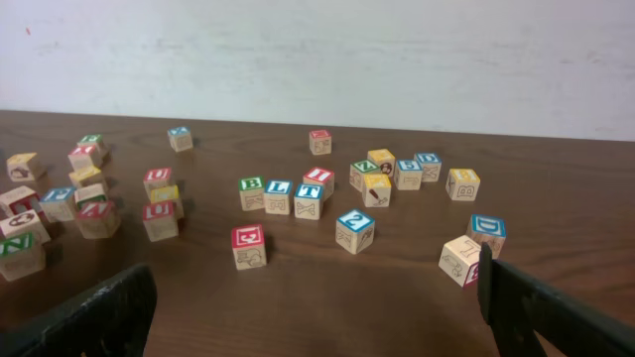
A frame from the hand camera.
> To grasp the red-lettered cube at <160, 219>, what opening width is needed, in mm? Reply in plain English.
About 32 mm across.
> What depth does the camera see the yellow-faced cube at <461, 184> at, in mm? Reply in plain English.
Depth: 402 mm.
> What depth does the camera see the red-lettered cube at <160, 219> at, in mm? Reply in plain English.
The camera is 341 mm from the red-lettered cube at <160, 219>.
